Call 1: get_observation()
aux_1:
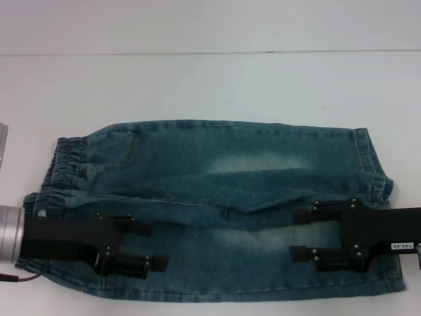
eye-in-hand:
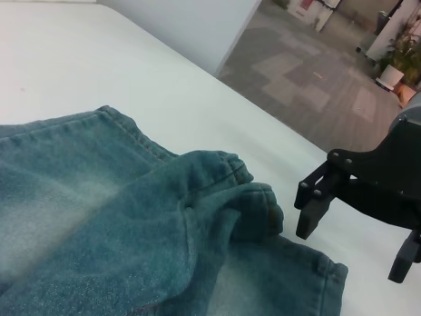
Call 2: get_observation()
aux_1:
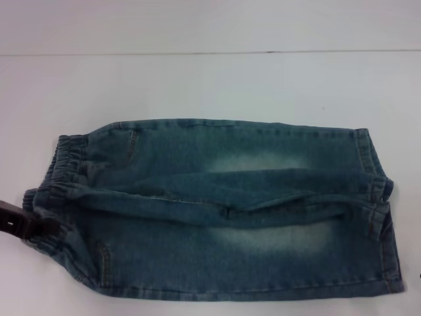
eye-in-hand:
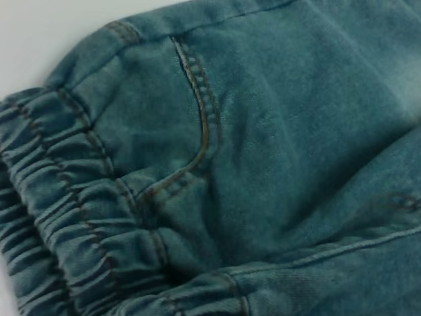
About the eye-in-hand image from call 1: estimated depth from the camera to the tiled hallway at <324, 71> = 5.4 m
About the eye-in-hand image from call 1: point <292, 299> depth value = 0.4 m
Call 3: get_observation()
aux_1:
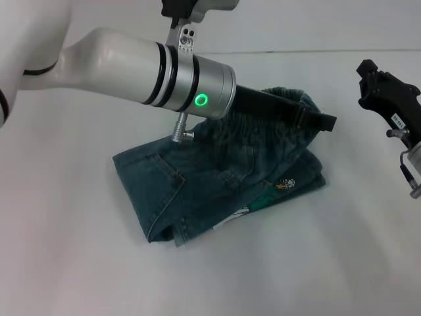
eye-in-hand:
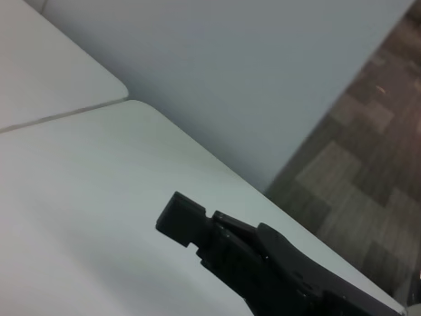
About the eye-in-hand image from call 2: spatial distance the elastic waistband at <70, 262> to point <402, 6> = 0.3 m
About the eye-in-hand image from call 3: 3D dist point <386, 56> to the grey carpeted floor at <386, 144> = 3.1 m
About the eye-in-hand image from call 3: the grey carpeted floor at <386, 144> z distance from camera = 3.6 m
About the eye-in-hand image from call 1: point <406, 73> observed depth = 6.9 m
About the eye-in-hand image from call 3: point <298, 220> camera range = 2.2 m
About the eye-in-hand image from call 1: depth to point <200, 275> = 0.3 m
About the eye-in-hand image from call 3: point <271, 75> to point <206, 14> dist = 0.1 m
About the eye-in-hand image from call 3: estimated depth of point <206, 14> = 0.7 m
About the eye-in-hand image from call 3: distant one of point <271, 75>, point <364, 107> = point <364, 107>
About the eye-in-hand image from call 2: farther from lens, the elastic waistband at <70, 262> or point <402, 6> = point <402, 6>
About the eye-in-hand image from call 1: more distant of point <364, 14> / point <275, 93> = point <364, 14>
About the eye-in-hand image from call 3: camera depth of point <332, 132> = 3.3 m
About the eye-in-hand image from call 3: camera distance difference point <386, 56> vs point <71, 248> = 6.0 m
